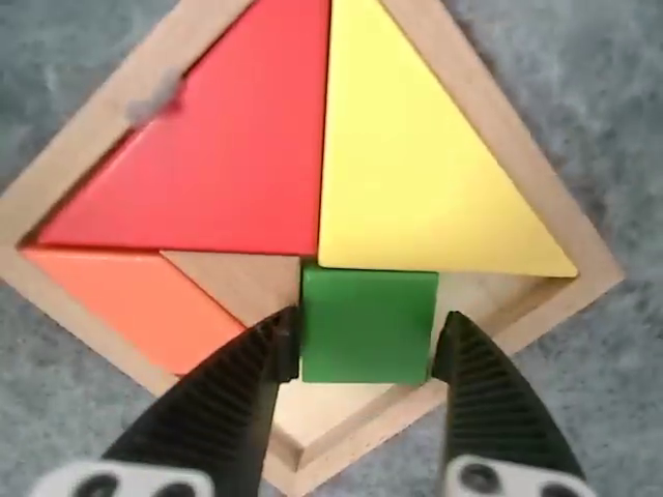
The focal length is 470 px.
Q1. What width must the gripper clear to close on the green square at (368, 324)?
A1. The green square at (368, 324): about 0.035 meters.

Q2. I want to know how far the yellow triangle at (414, 176) is from the camera.
A2. It's roughly 0.113 meters from the lens.

Q3. Between the red triangle at (224, 144) and the yellow triangle at (414, 176), what's the distance?
A3. That's roughly 0.046 meters.

